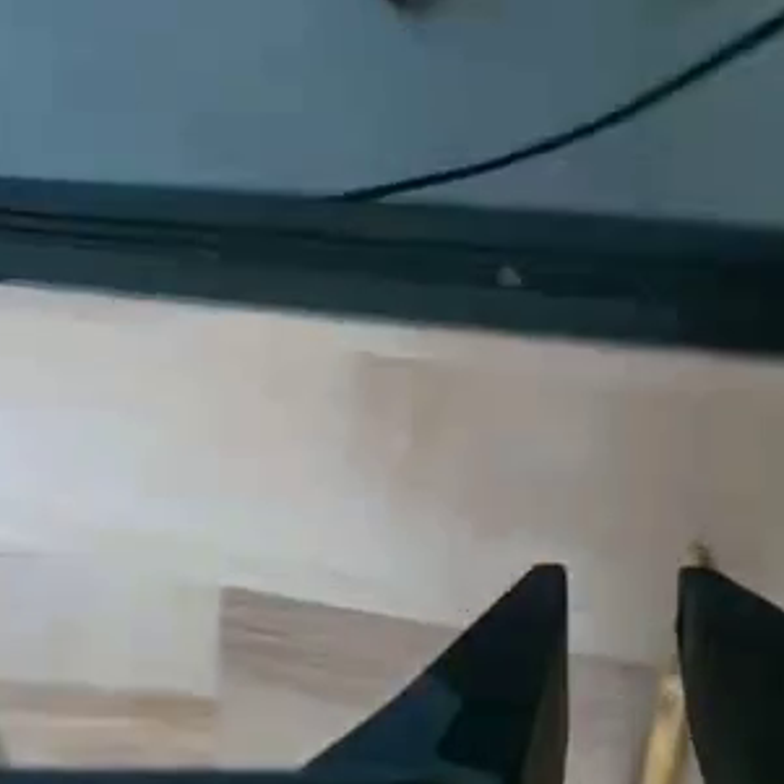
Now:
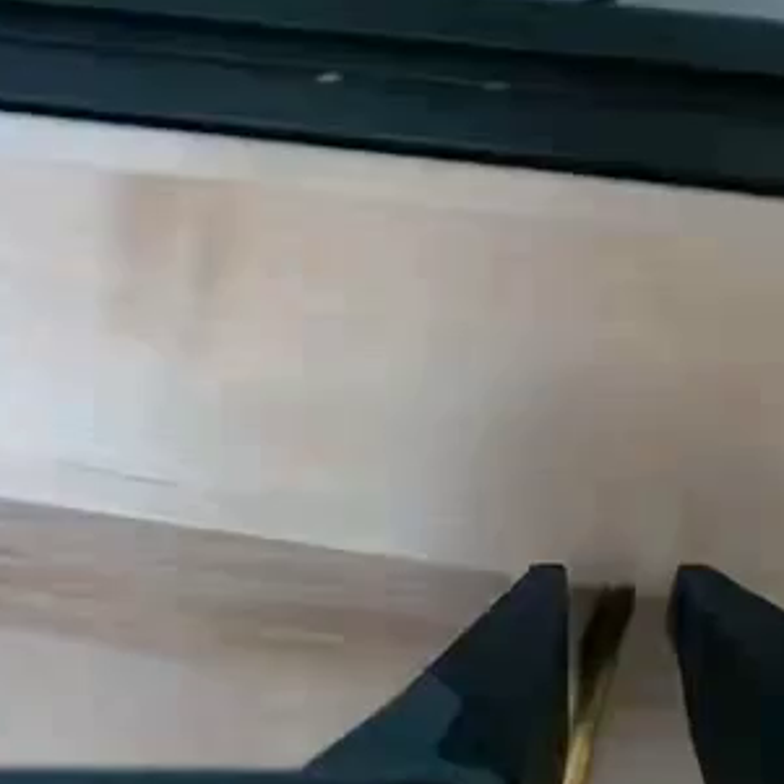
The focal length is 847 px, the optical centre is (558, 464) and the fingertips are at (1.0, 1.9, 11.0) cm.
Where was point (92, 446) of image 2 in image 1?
[341, 560]
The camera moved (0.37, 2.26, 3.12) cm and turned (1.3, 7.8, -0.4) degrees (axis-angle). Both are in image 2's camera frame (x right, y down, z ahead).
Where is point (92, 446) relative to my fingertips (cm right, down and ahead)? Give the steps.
Match in image 1: (341, 560)
Lens distortion: small
Corrected for the turn = (341, 560) rotated by (-1.3, -7.8, 0.4) degrees = (211, 582)
Disparity in y = 582 − 446 = 136 px
Pixels from centre = 582 − 464 = 118 px
Depth = (focal length × move down − pixels from centre × move ahead) / disparity = (847 × 2.26 − 118 × 3.12) / 136 = (1914.22 − 368.16) / 136 = 1546.06 / 136 = 11.4 cm
Right of the camera = (x − centre x) × depth / focal length = (92 − 558) × 11.4 / 847 = -6.3 cm
Down from the camera = (y − centre y) × depth / focal length = (446 − 464) × 11.4 / 847 = -0.2 cm
From the fingertips = (right, down, depth) − fingertips = (-6.3, -0.2, 11.4) − (1.0, 1.9, 11.0) = (-7.3, -2.1, 0.4) cm
Between the fingers? no
